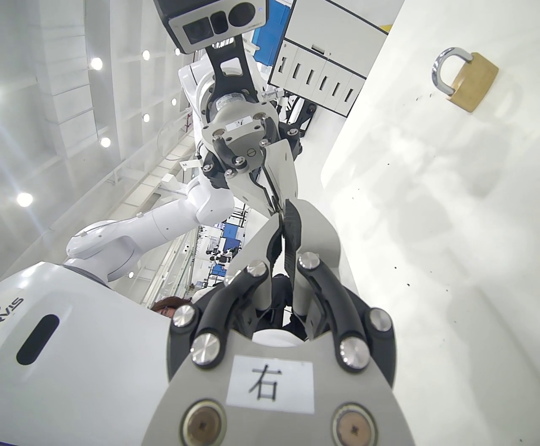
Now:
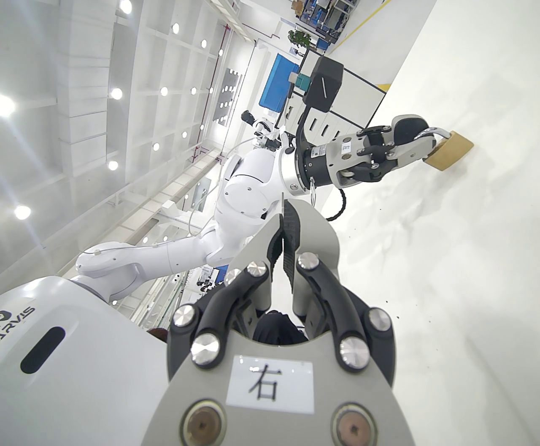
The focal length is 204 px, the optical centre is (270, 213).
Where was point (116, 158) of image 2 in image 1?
[108, 134]
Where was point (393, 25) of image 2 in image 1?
out of view
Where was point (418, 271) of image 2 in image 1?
[433, 234]
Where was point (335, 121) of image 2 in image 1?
[334, 72]
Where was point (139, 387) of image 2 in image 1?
[143, 364]
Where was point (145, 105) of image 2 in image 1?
[128, 73]
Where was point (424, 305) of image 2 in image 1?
[440, 272]
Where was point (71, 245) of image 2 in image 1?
[78, 227]
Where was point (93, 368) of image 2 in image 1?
[94, 351]
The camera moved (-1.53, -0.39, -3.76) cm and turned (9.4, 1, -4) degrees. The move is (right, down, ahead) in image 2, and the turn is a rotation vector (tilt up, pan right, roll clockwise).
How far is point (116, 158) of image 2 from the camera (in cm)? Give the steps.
Same point in image 1: (108, 134)
Lens distortion: too large to triangulate
Depth ≈ 371.2 cm
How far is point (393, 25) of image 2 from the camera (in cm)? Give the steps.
Same point in image 1: out of view, so can't triangulate
Depth ≈ 221.1 cm
